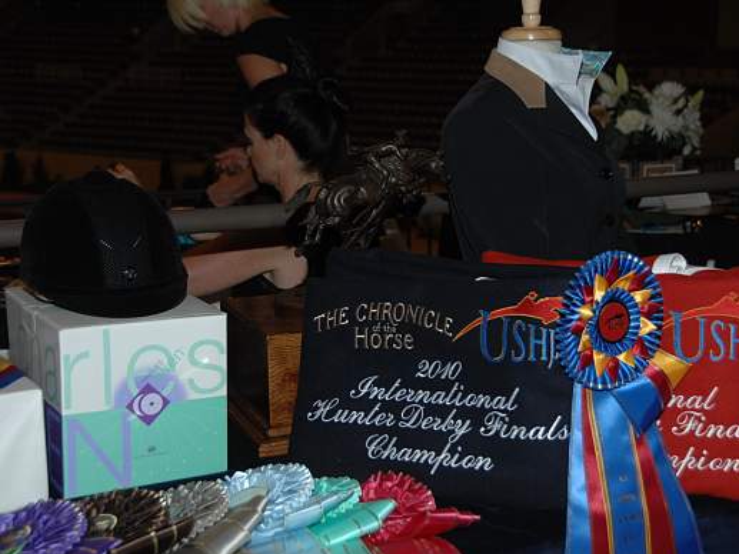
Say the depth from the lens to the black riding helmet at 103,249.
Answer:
Maybe 8.2 ft.
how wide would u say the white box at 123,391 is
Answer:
My estimate is 1.0 ft.
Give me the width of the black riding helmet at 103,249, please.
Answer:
It's about 0.8 ft across.
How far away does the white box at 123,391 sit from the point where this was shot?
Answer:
Roughly 8.1 ft from the viewpoint.
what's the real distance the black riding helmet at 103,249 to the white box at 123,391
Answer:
I'd say 0.7 ft.
